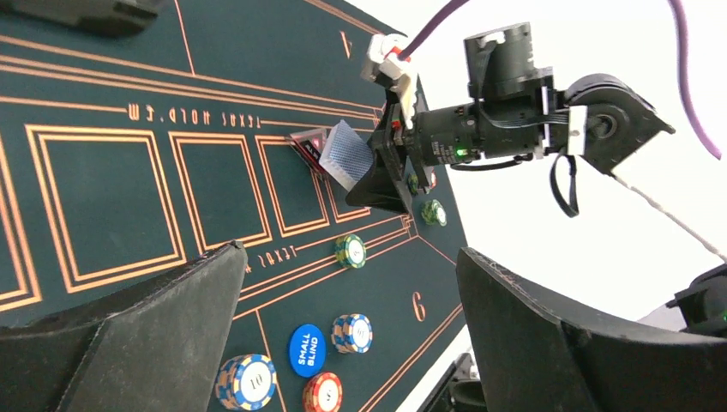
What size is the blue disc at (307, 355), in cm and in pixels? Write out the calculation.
Physical span ≈ 4.9 cm
Edges: (307, 324), (307, 377)
Span in pixels = 377 - 324 = 53 px
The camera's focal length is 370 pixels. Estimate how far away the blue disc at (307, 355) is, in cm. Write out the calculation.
Depth = focal length * physical span / span in pixels = 370 * 4.9 / 53 = 34.2 cm
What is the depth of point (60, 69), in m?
0.249
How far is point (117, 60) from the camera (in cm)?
28.1
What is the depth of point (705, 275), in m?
0.391
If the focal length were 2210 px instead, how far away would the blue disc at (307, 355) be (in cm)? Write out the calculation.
Depth = focal length * physical span / span in pixels = 2210 * 4.9 / 53 = 204.3 cm
